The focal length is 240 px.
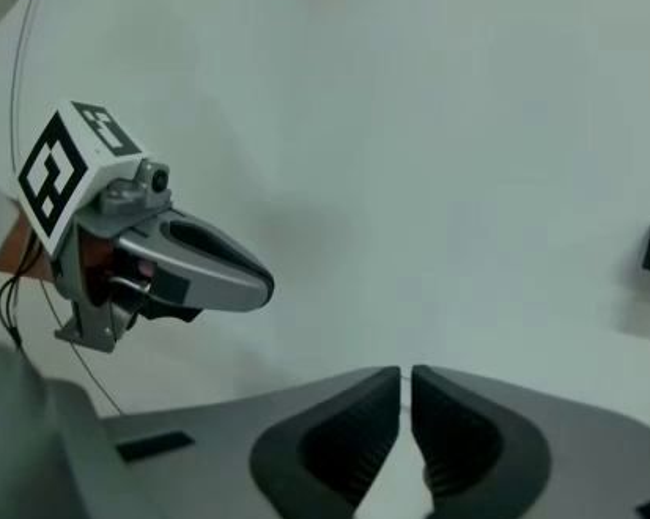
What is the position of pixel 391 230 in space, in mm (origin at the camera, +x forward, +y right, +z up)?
(564, 160, 72)

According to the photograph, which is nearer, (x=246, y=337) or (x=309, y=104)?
(x=309, y=104)

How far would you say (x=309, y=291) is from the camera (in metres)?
0.807

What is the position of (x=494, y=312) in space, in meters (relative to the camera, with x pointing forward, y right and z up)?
(0.416, 0.357, -0.121)

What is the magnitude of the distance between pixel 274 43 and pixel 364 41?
0.973 ft

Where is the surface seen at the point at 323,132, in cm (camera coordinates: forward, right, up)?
(67.1, -2.0, 37.6)

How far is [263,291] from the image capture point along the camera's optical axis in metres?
0.169

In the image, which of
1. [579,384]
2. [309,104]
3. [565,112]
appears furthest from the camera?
[309,104]

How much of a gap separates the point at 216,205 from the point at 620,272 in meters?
0.995

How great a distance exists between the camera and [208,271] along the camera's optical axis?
0.150 metres

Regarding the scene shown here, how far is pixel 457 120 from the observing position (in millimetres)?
410

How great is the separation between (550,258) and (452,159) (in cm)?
29.8

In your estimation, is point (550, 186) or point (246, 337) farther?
point (246, 337)

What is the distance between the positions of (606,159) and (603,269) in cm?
22.1

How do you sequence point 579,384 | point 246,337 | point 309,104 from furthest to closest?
1. point 246,337
2. point 309,104
3. point 579,384

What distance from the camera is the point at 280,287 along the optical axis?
0.910 metres

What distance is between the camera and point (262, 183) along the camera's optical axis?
775 millimetres

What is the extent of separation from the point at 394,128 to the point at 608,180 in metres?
0.491

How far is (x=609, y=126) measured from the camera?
192 millimetres

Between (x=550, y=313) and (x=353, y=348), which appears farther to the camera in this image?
(x=353, y=348)

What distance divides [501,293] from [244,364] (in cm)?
92.8

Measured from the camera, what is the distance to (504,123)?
1.123 ft

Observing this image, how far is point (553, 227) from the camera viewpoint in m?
0.311
